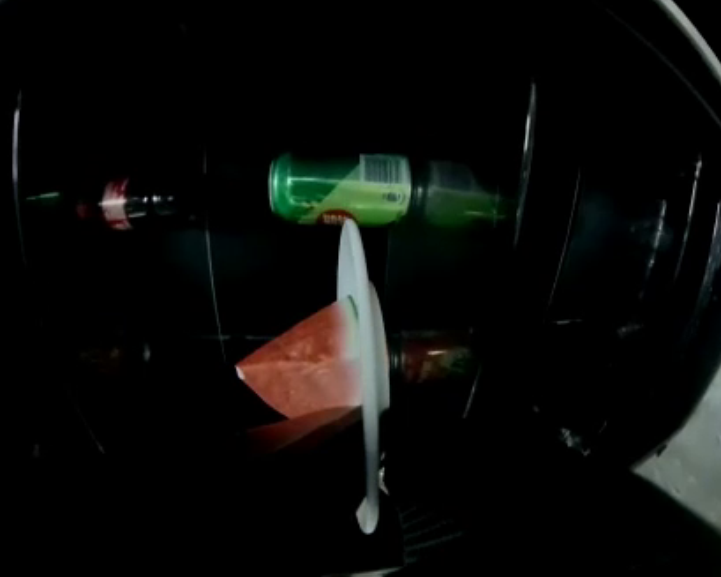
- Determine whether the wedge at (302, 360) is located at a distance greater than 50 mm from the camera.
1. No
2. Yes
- 2.
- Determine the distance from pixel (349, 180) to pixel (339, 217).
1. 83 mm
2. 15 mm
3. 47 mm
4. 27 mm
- 4.
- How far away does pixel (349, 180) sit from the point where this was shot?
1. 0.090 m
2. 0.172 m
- 2.
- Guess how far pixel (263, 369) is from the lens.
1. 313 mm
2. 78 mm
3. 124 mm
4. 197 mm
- 3.
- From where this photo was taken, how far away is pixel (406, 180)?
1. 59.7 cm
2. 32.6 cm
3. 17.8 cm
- 3.
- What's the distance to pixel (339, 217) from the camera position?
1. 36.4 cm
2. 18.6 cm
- 2.
